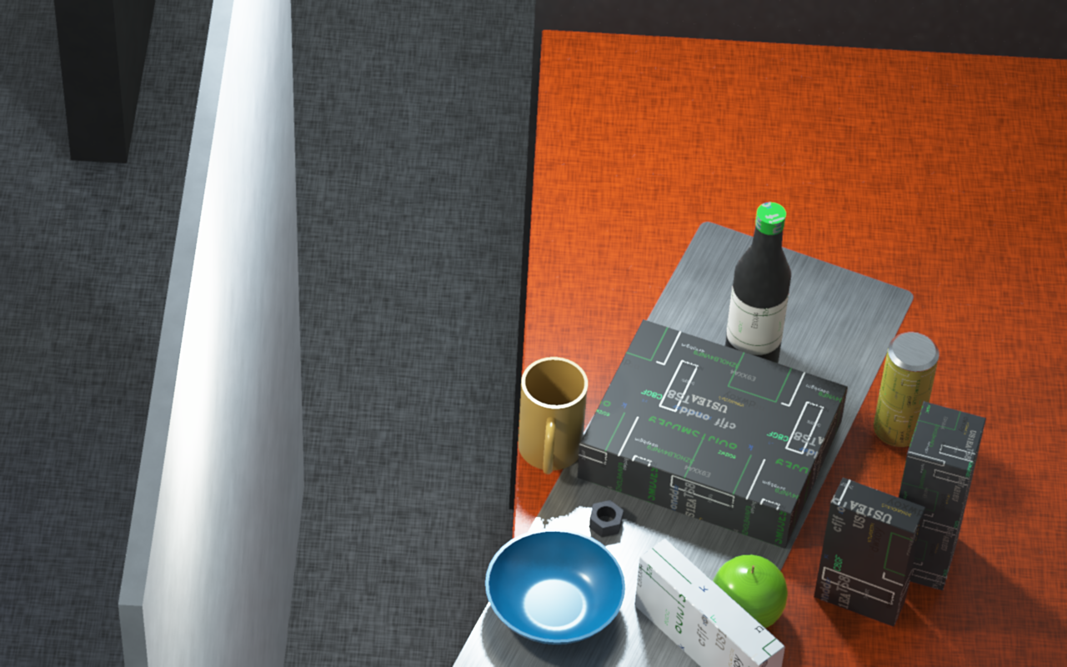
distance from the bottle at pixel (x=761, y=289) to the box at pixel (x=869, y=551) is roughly 1 ft
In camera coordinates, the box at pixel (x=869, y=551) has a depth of 10 ft.
